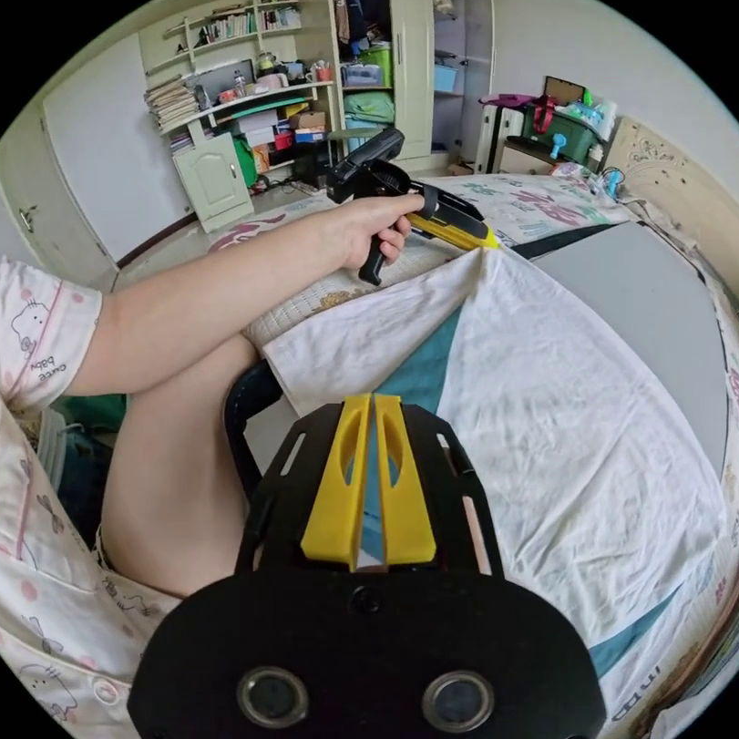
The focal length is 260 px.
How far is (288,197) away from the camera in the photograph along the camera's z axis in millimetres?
2423

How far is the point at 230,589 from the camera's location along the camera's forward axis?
0.125 ft

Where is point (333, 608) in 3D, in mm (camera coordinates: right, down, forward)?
(-7, 47, 37)

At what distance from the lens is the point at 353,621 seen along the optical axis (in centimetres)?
3.4

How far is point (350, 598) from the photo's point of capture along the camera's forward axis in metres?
0.039

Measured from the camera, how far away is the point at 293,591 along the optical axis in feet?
0.131

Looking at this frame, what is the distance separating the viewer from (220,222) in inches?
91.71

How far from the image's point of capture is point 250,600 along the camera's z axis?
37mm

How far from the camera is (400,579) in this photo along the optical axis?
43 millimetres

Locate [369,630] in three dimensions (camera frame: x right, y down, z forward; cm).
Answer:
(0.0, 4.9, 3.3)

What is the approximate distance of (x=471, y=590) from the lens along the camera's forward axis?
3.9 centimetres

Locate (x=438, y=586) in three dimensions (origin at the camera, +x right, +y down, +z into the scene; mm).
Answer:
(15, 45, 41)
